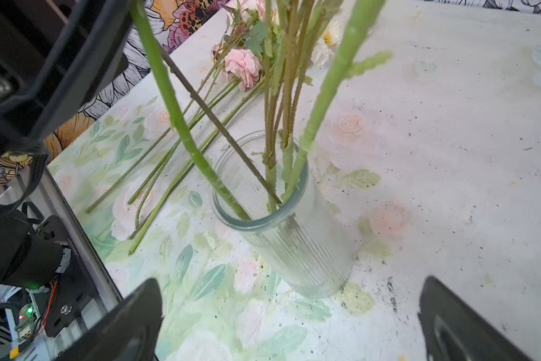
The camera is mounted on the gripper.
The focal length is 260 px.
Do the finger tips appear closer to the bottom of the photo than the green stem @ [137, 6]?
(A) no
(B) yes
B
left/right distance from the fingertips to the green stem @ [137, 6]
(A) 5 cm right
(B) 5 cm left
B
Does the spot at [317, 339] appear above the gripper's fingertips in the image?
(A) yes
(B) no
B
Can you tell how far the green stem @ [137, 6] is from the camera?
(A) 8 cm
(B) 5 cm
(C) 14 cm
A
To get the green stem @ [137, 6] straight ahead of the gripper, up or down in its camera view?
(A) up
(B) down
A
